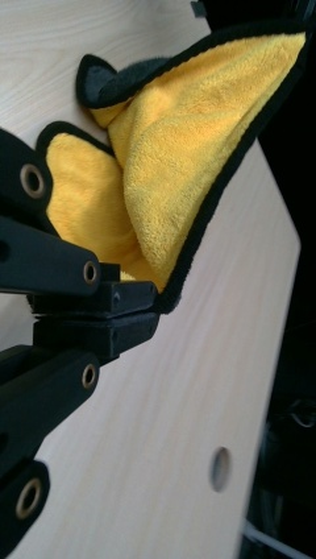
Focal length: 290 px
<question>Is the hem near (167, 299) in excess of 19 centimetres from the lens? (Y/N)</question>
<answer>N</answer>
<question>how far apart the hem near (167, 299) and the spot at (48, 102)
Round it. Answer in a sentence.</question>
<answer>The straight-line distance between the hem near (167, 299) and the spot at (48, 102) is 23 centimetres.</answer>
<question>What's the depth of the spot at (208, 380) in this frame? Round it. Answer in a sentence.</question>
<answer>The spot at (208, 380) has a depth from the camera of 36 centimetres.</answer>
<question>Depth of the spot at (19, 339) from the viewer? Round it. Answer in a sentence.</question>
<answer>In this image, the depth of the spot at (19, 339) is roughly 20 centimetres.</answer>
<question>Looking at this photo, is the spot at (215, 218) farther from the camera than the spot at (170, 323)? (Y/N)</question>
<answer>Y</answer>
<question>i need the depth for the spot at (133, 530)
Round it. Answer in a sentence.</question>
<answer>Seen from the camera, the spot at (133, 530) lies at a depth of 25 centimetres.</answer>
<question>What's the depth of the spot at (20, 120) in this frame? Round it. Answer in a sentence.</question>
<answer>The spot at (20, 120) has a depth from the camera of 22 centimetres.</answer>
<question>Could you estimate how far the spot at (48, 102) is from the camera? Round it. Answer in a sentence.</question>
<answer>The scene depth at the spot at (48, 102) is 24 centimetres.</answer>
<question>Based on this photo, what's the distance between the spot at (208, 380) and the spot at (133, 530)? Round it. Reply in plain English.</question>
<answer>Straight-line distance, the spot at (208, 380) to the spot at (133, 530): 17 centimetres.</answer>
